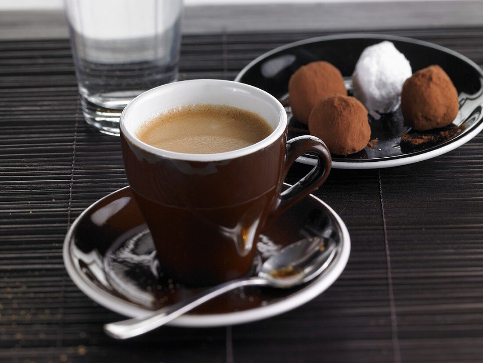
Input: Tell me the width of the powdered sugar truffle at (380,78) in the real world.
[A] 0.125 meters
[B] 0.059 meters
[C] 0.264 meters
[D] 0.028 meters
Output: [D] 0.028 meters
Input: To pick up the brown espresso cup, how wide is it across?
[A] 0.071 meters
[B] 0.027 meters
[C] 0.044 meters
Output: [A] 0.071 meters
Input: Longest side of the brown saucer — how long?
[A] 0.061 meters
[B] 0.116 meters
Output: [B] 0.116 meters
Input: How broad is the cocoa-dusted truffle at (429,99)?
[A] 0.048 meters
[B] 0.031 meters
[C] 0.076 meters
Output: [B] 0.031 meters
Input: Need to know how long the powdered sugar truffle at (380,78) is before moving on.
[A] 0.043 meters
[B] 0.090 meters
[C] 0.021 meters
Output: [A] 0.043 meters
Input: distance from camera to the brown espresso cup?
[A] 0.345 meters
[B] 0.221 meters
Output: [A] 0.345 meters
